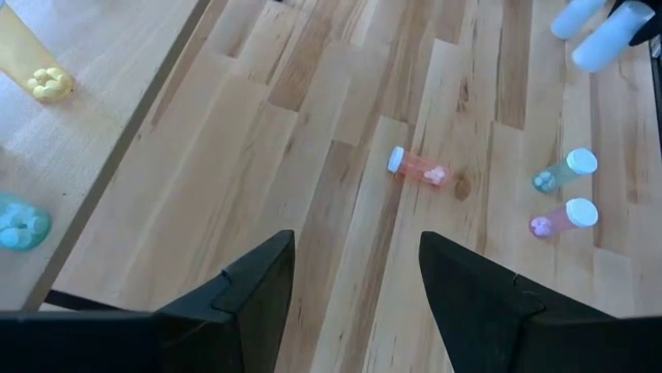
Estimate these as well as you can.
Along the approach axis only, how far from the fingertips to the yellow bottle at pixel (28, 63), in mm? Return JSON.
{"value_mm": 81}
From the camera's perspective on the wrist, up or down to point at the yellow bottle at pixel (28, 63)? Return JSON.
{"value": "up"}
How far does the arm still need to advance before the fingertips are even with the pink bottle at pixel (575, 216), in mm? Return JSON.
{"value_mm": 184}
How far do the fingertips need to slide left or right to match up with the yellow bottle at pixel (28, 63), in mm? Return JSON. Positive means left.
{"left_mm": 164}
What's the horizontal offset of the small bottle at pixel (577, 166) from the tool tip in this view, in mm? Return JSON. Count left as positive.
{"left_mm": -229}
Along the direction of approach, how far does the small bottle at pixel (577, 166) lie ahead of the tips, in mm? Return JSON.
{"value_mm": 218}
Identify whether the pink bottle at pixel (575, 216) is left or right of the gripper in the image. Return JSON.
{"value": "right"}
